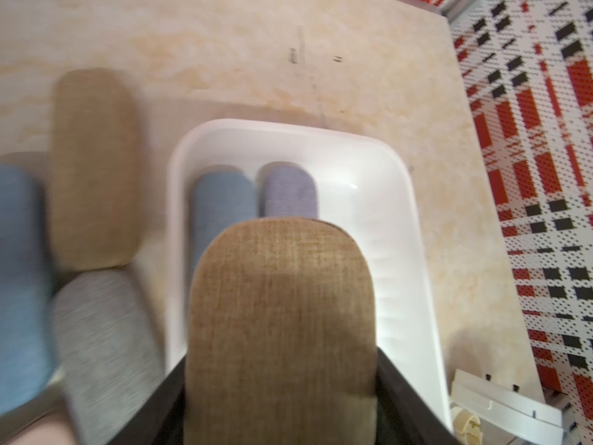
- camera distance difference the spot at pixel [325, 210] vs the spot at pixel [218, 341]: 0.248 m
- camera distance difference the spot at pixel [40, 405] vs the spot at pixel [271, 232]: 0.101 m
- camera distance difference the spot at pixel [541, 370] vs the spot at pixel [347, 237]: 0.432 m
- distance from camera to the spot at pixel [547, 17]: 0.451 m
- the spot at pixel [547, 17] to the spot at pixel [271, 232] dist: 0.663 m
